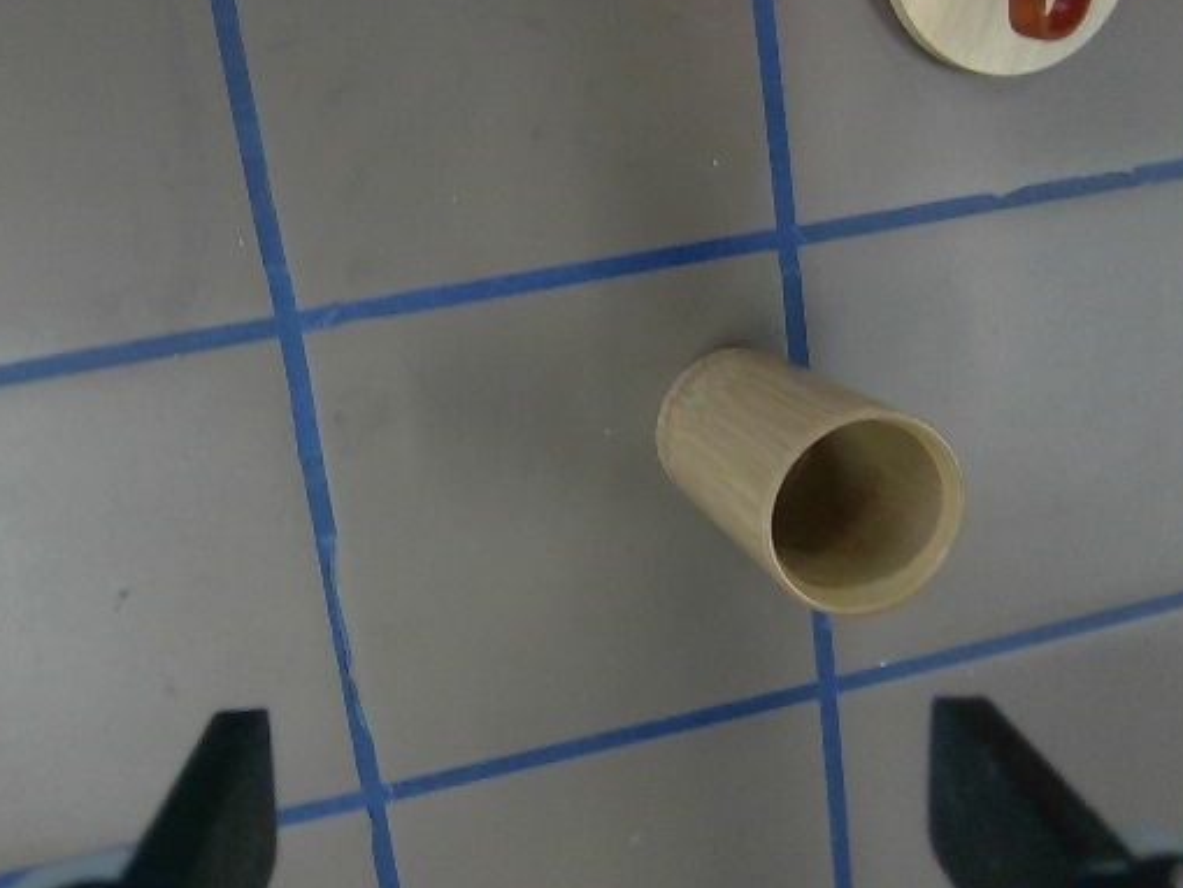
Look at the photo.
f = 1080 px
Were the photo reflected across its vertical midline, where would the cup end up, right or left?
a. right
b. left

b

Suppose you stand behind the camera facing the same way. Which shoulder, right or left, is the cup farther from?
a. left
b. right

a

